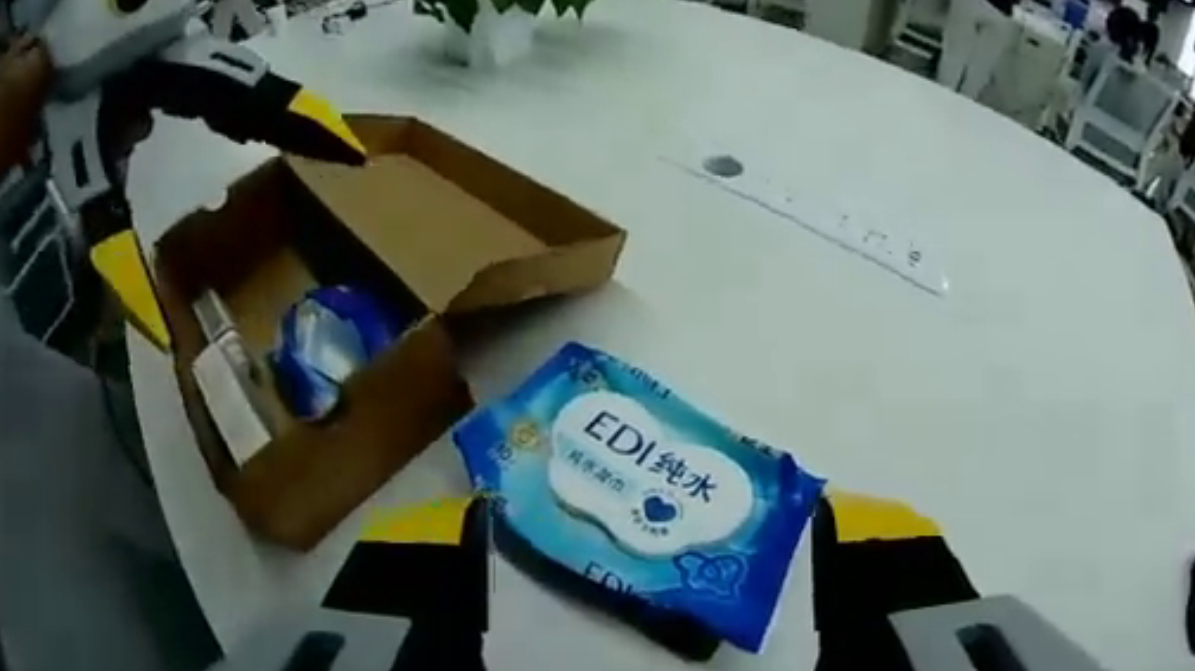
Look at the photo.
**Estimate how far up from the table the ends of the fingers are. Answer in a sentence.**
The tips are 15 centimeters up.

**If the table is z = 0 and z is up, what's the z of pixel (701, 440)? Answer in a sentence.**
Its height is 4 centimeters.

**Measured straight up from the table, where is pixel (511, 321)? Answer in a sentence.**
Its height is 0 centimeters.

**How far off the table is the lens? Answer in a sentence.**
It's 27 centimeters up.

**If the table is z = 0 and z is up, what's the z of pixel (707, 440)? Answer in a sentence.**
Its height is 4 centimeters.

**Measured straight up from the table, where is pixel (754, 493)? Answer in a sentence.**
Its height is 4 centimeters.

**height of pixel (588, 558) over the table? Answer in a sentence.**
Its height is 4 centimeters.

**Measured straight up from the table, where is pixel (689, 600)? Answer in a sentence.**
Its height is 5 centimeters.

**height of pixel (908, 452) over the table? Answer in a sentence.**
It's 0 centimeters up.

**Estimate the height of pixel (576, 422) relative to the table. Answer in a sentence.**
It's 4 centimeters up.

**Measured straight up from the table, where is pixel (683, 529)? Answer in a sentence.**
Its height is 4 centimeters.

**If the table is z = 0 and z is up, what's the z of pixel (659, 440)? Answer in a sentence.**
Its height is 4 centimeters.

